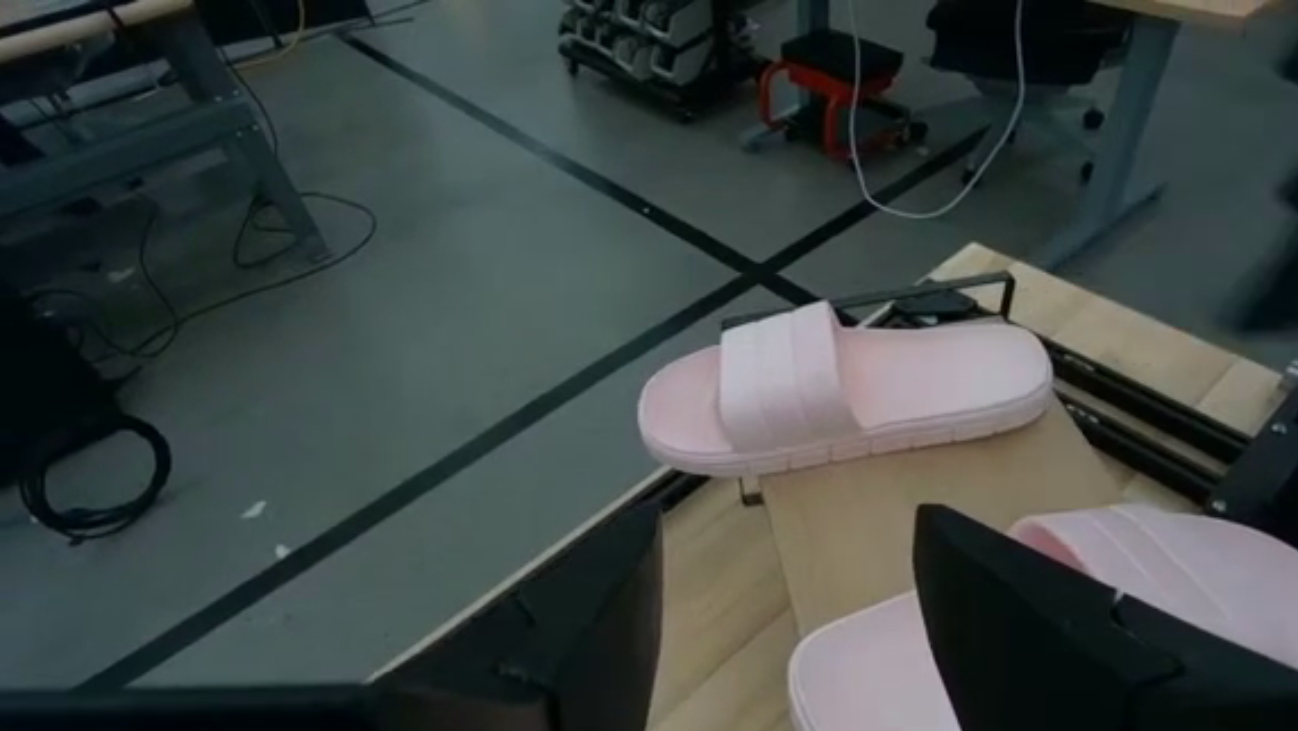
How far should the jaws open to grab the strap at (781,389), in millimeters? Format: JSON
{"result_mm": 68}
